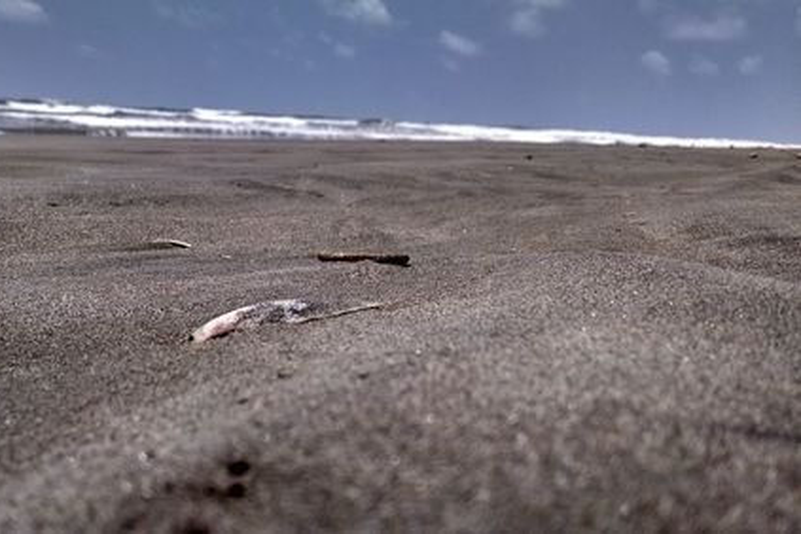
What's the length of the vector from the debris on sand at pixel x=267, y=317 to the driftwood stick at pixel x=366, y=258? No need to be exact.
Best guess: 18cm.
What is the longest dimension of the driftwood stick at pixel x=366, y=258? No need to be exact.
5cm end to end.
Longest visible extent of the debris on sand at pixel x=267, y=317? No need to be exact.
Around 9cm long.
